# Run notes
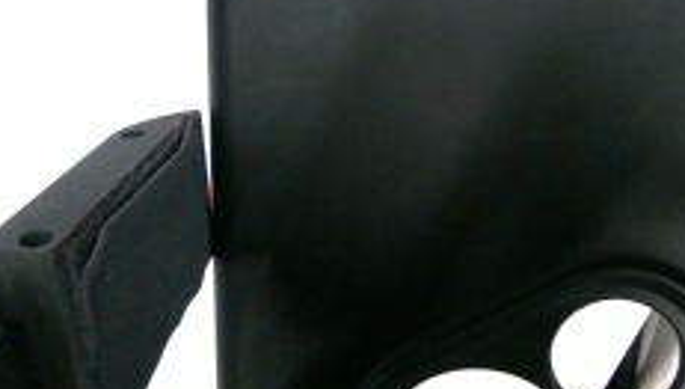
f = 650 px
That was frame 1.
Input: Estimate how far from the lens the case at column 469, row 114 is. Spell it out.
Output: eight centimetres
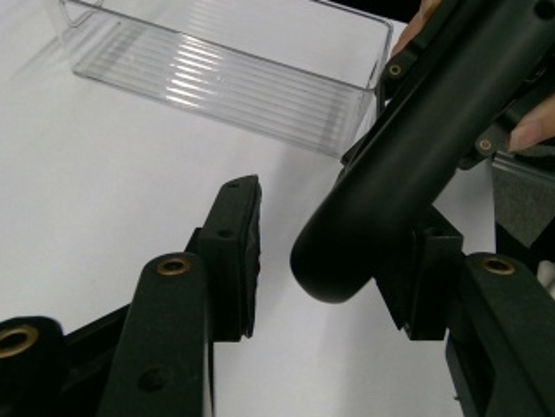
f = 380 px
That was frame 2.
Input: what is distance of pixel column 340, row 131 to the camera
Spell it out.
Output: thirty-three centimetres
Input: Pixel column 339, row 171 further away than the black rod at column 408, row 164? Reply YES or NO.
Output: YES
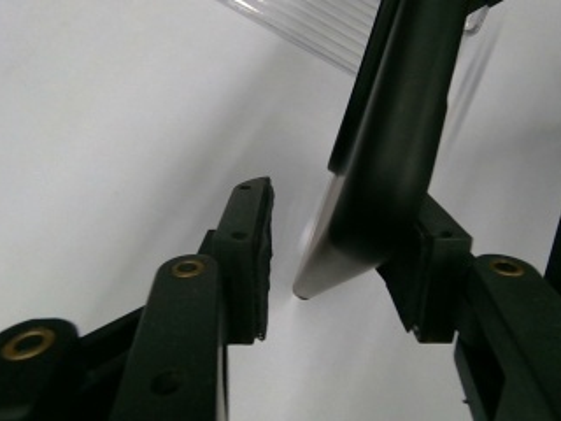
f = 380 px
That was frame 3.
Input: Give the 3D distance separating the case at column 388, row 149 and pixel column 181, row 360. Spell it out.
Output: five centimetres
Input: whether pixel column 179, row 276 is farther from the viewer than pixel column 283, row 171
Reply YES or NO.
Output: NO
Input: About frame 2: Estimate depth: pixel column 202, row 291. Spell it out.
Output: seven centimetres
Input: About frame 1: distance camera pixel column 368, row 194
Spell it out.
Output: eight centimetres
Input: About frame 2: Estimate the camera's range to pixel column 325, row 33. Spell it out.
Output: forty-two centimetres
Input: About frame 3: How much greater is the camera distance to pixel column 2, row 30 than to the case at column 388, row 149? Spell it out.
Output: eighteen centimetres
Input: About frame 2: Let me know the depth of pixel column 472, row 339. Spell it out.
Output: seven centimetres
